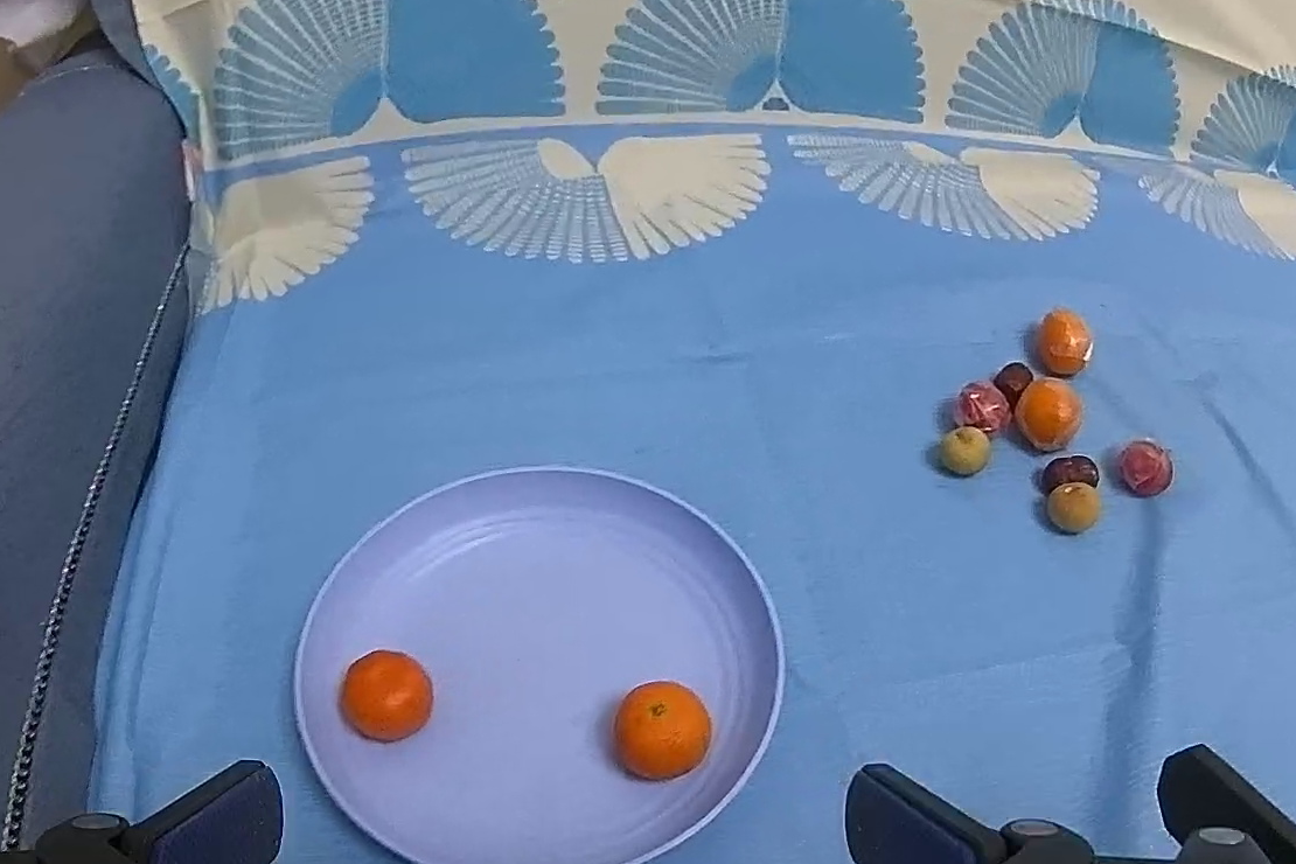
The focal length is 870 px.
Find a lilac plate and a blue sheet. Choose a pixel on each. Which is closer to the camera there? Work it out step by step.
Lilac plate: at (540, 594), depth ≈ 38.9 cm
Blue sheet: at (858, 352), depth ≈ 48.7 cm
Compare the depths: 38.9 < 48.7
Answer: lilac plate
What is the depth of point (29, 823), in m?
0.286
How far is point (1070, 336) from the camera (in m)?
0.452
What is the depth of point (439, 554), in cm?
40.1
